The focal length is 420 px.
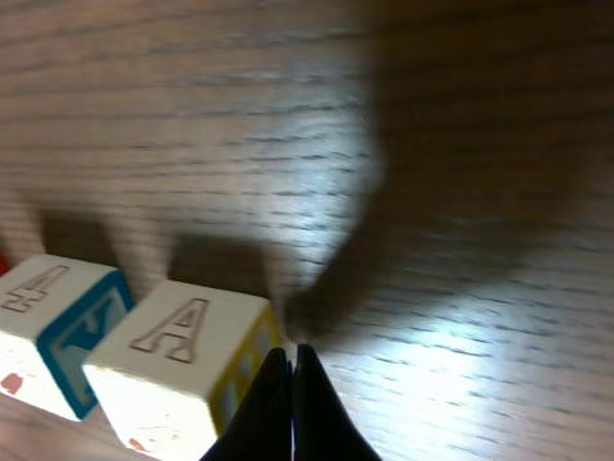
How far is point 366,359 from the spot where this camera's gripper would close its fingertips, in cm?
2.0

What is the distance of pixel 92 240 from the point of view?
108mm

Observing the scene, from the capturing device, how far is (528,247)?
69mm

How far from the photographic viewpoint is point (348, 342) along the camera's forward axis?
95 millimetres

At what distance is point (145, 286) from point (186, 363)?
0.120ft

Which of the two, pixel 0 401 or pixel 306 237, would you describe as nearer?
pixel 306 237

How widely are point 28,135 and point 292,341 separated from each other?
8.1 cm

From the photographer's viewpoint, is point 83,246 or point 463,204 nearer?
point 463,204

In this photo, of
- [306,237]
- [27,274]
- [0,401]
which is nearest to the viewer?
[306,237]

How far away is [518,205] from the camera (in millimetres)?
66

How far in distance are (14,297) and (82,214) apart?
2.7 cm

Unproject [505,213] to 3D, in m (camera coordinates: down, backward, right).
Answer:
(-0.003, -0.067, 0.031)

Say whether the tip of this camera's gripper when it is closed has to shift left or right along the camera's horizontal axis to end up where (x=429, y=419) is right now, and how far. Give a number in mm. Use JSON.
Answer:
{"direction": "right", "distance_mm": 34}

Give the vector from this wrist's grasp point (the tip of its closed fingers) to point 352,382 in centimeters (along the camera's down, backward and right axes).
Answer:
(0.2, -0.7, 1.6)

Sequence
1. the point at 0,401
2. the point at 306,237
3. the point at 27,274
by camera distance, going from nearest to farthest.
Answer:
the point at 306,237
the point at 27,274
the point at 0,401

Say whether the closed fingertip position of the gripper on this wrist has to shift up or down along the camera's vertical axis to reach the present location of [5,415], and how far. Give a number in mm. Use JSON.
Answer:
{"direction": "down", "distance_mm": 68}

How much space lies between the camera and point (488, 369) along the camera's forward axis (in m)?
0.085

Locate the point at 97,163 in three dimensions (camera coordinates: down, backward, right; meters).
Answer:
(-0.015, -0.092, -0.048)

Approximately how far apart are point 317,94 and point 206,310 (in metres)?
0.055

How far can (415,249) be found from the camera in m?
0.076

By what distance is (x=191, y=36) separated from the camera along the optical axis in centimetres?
6.9

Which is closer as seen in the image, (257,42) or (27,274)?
(257,42)

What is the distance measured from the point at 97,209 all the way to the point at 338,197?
0.207ft

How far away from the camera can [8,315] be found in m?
0.096

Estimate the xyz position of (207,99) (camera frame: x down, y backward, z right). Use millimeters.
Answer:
(-24, -74, -18)

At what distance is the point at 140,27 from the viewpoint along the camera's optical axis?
0.235ft
